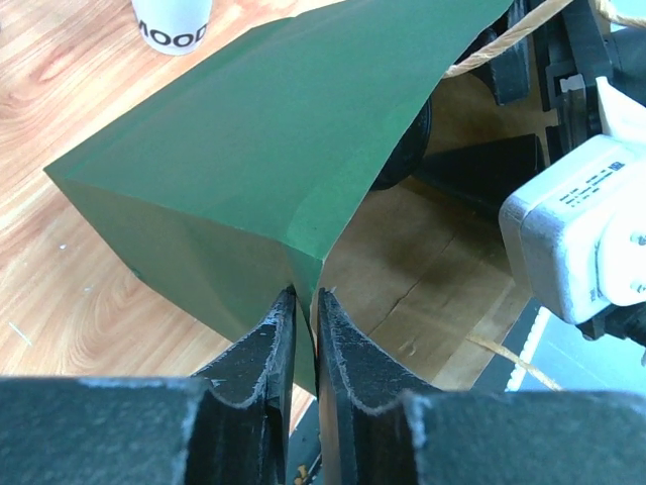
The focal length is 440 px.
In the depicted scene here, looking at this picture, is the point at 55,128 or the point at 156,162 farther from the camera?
the point at 55,128

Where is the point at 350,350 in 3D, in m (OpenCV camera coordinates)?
(0.006, 0.023, 0.092)

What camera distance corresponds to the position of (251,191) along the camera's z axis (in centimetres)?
14.8

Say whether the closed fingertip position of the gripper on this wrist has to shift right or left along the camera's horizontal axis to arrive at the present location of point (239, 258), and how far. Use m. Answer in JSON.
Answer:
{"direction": "left", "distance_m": 0.024}

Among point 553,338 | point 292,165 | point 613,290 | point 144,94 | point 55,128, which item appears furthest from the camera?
point 553,338

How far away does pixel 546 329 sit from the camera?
454 mm

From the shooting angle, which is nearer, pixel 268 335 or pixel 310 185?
pixel 268 335

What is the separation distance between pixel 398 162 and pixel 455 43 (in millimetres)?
115

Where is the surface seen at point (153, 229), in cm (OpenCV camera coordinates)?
(-7.5, -0.6, 19.2)

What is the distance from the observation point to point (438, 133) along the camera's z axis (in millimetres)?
281

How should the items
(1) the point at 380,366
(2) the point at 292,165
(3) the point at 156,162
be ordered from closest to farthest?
(1) the point at 380,366
(2) the point at 292,165
(3) the point at 156,162

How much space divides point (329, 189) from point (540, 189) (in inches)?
2.40

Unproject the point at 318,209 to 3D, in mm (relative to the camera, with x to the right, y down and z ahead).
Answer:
(-1, -10, 132)

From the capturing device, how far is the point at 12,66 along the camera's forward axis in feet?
1.22

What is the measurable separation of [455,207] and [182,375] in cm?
23.9

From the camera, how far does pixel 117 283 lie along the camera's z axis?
0.34 m

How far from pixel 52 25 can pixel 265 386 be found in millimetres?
459

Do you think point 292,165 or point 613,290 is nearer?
point 613,290

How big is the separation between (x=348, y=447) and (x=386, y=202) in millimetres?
241

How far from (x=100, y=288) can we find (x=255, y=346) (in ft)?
0.97

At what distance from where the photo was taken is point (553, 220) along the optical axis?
0.382 ft

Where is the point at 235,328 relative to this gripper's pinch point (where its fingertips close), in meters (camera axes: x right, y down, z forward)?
(-0.037, 0.023, 0.060)

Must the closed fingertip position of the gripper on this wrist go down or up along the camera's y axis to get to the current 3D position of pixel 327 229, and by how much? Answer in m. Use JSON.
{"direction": "up", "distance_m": 0.023}

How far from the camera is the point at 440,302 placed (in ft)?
0.75

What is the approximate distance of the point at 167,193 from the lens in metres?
0.17

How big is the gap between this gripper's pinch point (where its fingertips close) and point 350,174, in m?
0.04

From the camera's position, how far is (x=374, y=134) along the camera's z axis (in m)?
0.14
